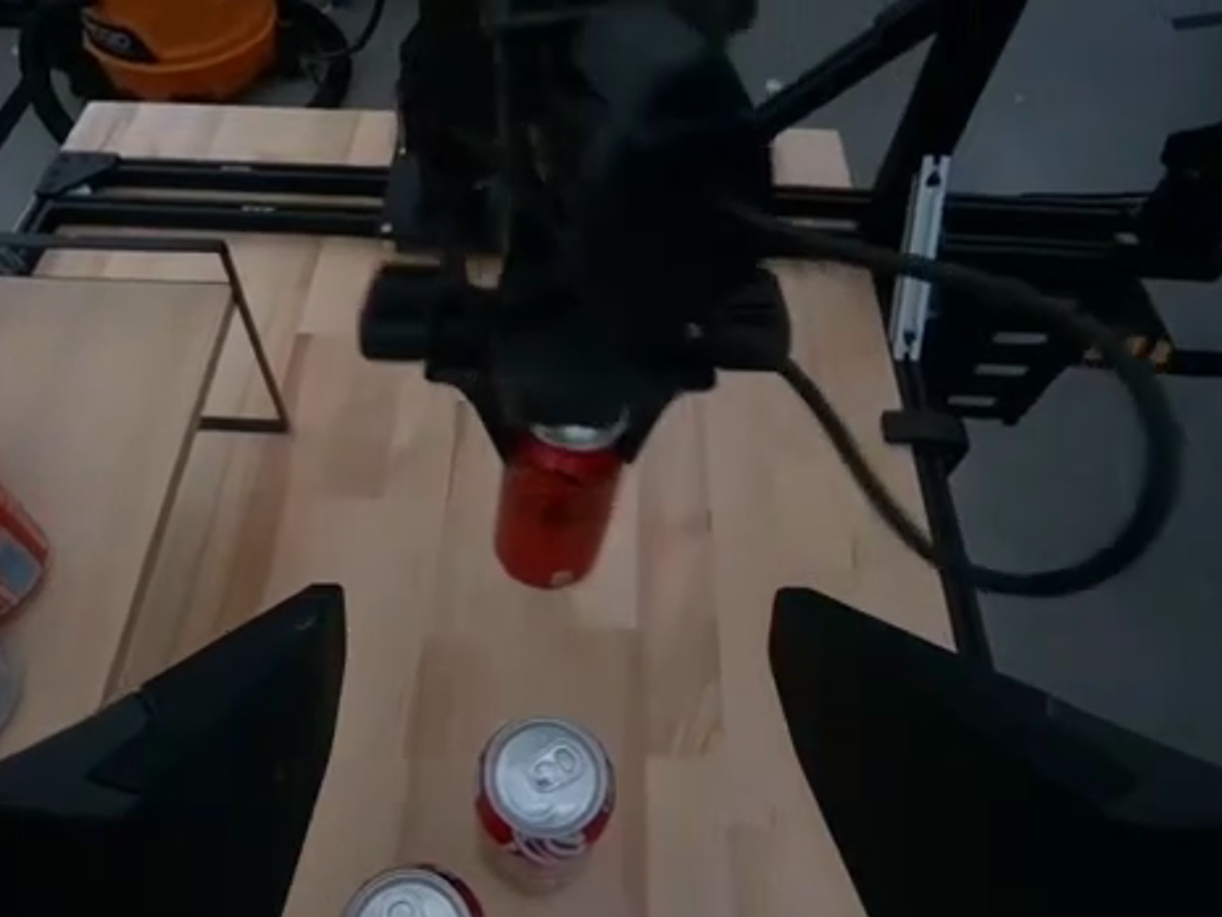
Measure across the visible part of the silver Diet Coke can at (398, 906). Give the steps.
Actual size ≈ 5.5 cm
Edge pixels: (346, 906), (480, 906)
Size in pixels = 480 − 346 = 134 px
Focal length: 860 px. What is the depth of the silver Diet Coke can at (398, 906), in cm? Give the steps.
Distance = focal length × actual size ÷ size in pixels = 860 × 5.5 ÷ 134 = 35.3 cm
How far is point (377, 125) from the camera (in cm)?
84.5
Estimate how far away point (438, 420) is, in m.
0.642
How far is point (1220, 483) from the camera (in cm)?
162.7
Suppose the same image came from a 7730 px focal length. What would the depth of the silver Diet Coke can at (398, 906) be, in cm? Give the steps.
Distance = focal length × actual size ÷ size in pixels = 7730 × 5.5 ÷ 134 = 317.3 cm
